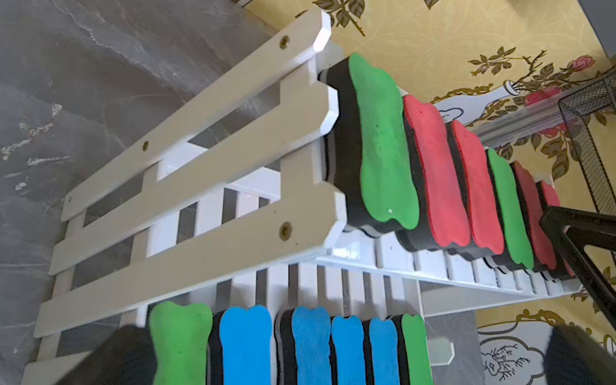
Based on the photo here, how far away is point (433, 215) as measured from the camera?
18.6 centimetres

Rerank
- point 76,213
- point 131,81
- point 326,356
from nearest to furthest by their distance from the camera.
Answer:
point 326,356 < point 76,213 < point 131,81

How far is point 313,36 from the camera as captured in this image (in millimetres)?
171

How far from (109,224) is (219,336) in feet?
0.321

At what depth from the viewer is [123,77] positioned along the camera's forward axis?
1.408 feet

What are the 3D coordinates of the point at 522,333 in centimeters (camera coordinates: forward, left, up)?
(82.2, -41.1, -24.4)

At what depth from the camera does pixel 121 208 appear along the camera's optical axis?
28.3cm

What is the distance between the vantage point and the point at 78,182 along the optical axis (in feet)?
1.247

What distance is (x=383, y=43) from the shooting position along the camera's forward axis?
676 mm

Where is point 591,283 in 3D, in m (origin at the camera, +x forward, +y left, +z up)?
(0.240, -0.164, -0.048)

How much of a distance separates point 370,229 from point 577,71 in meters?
0.791

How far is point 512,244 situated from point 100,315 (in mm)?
244

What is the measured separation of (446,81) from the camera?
0.772 metres

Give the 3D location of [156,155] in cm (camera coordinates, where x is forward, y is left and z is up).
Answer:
(26.5, 9.1, 2.3)

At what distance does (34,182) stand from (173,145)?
17.5 cm

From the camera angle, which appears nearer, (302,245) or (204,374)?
(302,245)

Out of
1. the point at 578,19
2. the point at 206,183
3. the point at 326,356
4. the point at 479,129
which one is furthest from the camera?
the point at 479,129

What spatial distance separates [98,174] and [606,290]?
1.122 ft

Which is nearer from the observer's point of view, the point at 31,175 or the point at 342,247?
the point at 342,247

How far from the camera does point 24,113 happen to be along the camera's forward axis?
362 millimetres

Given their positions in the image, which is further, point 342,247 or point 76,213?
point 76,213

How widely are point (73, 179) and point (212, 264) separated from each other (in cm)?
24.9

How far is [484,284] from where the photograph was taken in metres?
0.253
